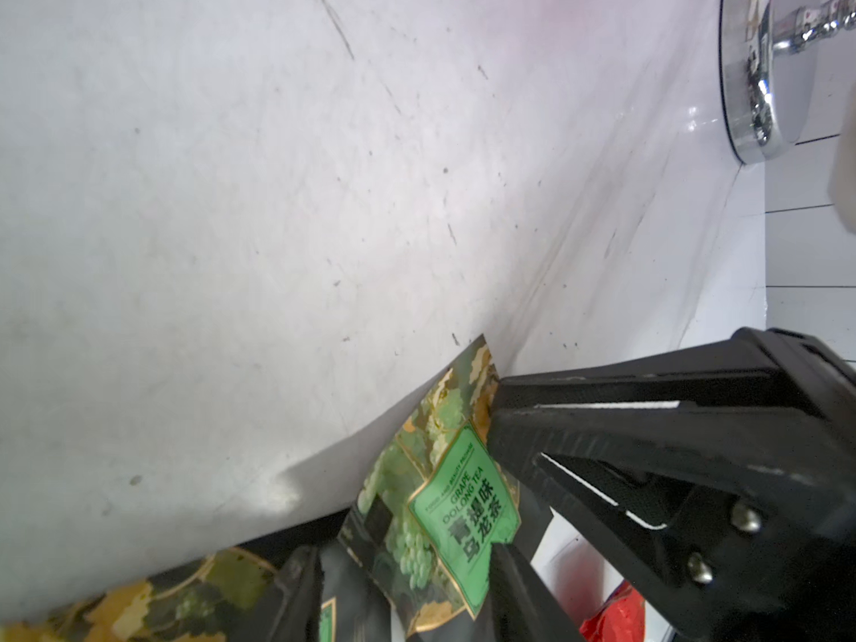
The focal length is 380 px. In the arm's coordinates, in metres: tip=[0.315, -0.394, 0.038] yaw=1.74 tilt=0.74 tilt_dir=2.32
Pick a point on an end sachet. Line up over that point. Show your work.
End sachet: pixel (445, 521)
Going straight down, the gripper lands at: (366, 536)
Gap right in the image ≈ 0.022 m
Gap up in the image ≈ -0.001 m
Image right, in the arm's axes = (cos(yaw), sin(yaw)) = (cos(1.74), sin(1.74)) = (-0.168, 0.986)
Image up, in the arm's axes = (-sin(yaw), cos(yaw)) = (-0.986, -0.168)
Move = gap right × image right + gap up × image up = 0.022 × (-0.168, 0.986) + (-0.001) × (-0.986, -0.168) = (-0.003, 0.022) m
Target = tip + move = (0.315, -0.394) + (-0.003, 0.022) = (0.312, -0.372) m
Distance to move = √((-0.003)² + 0.022²) = 0.022 m
Already lined up (within 0.02 m)? 0.022 ≥ 0.02, so no
